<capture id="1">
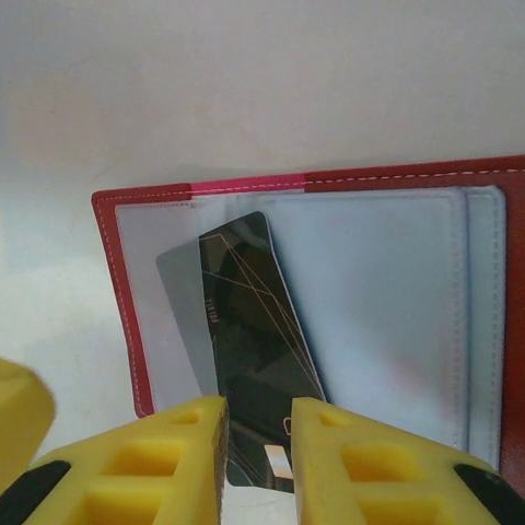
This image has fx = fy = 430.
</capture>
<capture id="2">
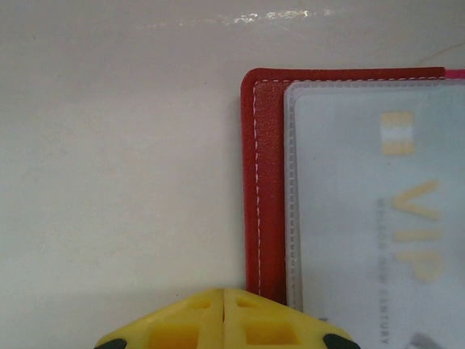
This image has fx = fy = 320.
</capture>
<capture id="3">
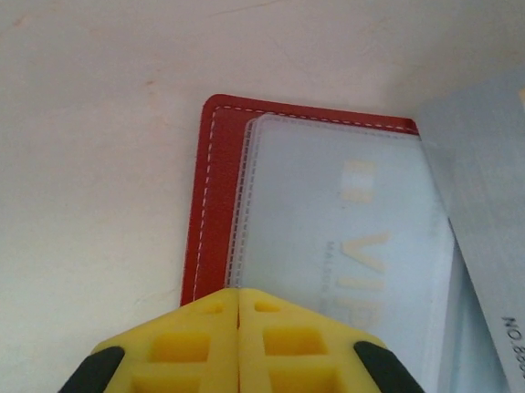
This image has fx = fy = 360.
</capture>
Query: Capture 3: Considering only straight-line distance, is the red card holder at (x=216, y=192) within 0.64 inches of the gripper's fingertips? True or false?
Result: false
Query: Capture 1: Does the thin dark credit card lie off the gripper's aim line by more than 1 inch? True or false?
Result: false
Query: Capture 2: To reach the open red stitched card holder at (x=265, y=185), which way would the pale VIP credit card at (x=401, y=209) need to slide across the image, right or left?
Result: left
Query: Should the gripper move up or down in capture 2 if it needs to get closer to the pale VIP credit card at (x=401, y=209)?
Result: up
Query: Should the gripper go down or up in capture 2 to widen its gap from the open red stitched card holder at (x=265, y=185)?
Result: down
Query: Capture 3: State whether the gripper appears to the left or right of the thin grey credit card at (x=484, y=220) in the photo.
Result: left
